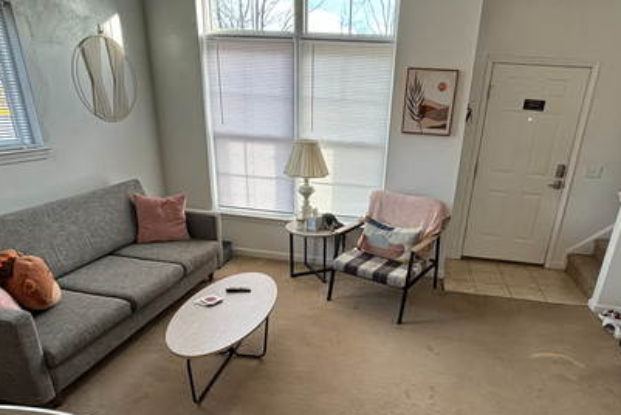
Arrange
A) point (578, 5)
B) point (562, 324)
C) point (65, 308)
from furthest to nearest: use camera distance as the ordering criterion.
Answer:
point (578, 5) → point (562, 324) → point (65, 308)

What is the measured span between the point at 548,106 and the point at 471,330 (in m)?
2.27

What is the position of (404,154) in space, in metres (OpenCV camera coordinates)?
(0.84, -0.45, 3.34)

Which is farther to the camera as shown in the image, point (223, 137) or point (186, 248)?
point (223, 137)

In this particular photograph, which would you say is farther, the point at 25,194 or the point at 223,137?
the point at 223,137

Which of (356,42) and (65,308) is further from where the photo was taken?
(356,42)

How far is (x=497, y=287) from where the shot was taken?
3.36m

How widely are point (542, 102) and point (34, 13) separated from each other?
3.96 m

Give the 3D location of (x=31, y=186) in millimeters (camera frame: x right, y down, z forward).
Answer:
(-1791, -115, 2806)

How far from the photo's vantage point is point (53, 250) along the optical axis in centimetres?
267

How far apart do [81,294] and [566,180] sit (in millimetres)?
4077

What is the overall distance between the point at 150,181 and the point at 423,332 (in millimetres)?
2820

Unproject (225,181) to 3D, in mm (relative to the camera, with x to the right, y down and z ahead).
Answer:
(-797, -228, 3966)

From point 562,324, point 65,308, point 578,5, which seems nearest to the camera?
point 65,308

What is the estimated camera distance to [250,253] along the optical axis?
4.02 m

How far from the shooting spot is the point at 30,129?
2861 millimetres

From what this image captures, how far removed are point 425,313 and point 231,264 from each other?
1904 millimetres

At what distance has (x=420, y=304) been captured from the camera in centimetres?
306

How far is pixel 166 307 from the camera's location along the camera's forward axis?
2824 mm

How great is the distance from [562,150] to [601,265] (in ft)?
3.73

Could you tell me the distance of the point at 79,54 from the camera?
3.11 metres

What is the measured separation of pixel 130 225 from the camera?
10.8 ft

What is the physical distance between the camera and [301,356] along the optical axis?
242 cm
